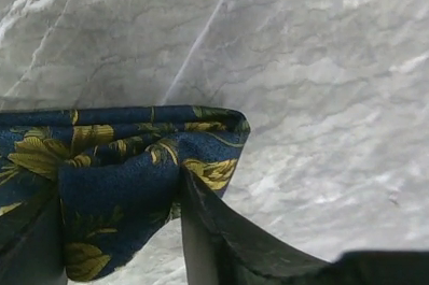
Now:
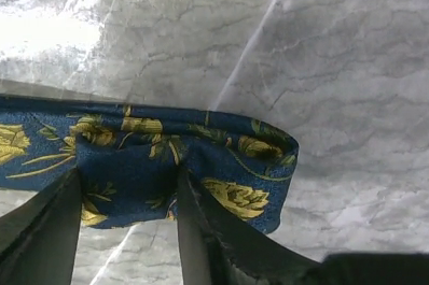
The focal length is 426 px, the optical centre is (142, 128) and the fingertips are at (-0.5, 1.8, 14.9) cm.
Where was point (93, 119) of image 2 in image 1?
[41, 132]
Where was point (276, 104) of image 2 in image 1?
[215, 96]
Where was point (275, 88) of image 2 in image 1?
[216, 81]
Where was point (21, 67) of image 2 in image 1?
out of view
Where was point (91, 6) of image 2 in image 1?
[41, 9]
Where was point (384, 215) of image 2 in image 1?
[289, 179]
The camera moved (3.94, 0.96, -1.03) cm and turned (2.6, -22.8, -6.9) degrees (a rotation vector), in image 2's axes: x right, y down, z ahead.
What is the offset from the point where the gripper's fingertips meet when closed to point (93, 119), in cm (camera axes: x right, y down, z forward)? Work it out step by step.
Match in image 1: (41, 132)
Lens distortion: small
Without the rotation = (41, 132) rotated by (-2.6, 22.8, 6.9) degrees = (212, 150)
Parallax in x = 212 − 93 = 119 px
Pixels from centre = 212 − 142 = 70 px
Depth = (focal length × move right − pixels from centre × move ahead) ÷ parallax = (426 × 3.94 − 70 × (-1.03)) ÷ 119 = (1678.44 − (-72.1)) ÷ 119 = 1750.54 ÷ 119 = 14.7 cm
Right of the camera = (x − centre x) × depth ÷ focal length = (93 − 142) × 14.7 ÷ 426 = -1.7 cm
Down from the camera = (y − centre y) × depth ÷ focal length = (119 − 128) × 14.7 ÷ 426 = -0.3 cm
Offset = (right, down, depth) − fingertips = (-1.7, -0.3, 14.7) − (-0.5, 1.8, 14.9) = (-1.2, -2.1, -0.2) cm
Between the fingers? maybe
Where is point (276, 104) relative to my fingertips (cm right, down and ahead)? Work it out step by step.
Match in image 1: (215, 96)
Lens distortion: small
Without the rotation = (215, 96) rotated by (-2.6, 22.8, 6.9) degrees = (416, 134)
Parallax in x = 416 − 276 = 140 px
Pixels from centre = 416 − 142 = 274 px
Depth = (focal length × move right − pixels from centre × move ahead) ÷ parallax = (426 × 3.94 − 274 × (-1.03)) ÷ 140 = (1678.44 − (-282.22)) ÷ 140 = 1960.66 ÷ 140 = 14.0 cm
Right of the camera = (x − centre x) × depth ÷ focal length = (276 − 142) × 14.0 ÷ 426 = 4.4 cm
Down from the camera = (y − centre y) × depth ÷ focal length = (104 − 128) × 14.0 ÷ 426 = -0.8 cm
Offset = (right, down, depth) − fingertips = (4.4, -0.8, 14.0) − (-0.5, 1.8, 14.9) = (4.9, -2.6, -0.9) cm
Between the fingers? no
